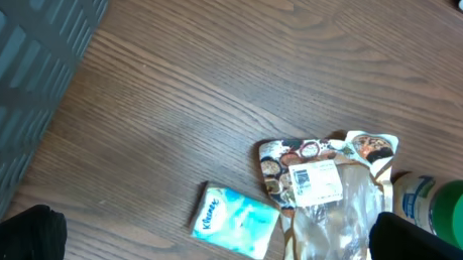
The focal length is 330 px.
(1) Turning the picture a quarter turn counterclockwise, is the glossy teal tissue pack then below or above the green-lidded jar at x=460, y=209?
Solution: below
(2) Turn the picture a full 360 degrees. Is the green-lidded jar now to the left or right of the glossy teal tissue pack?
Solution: right
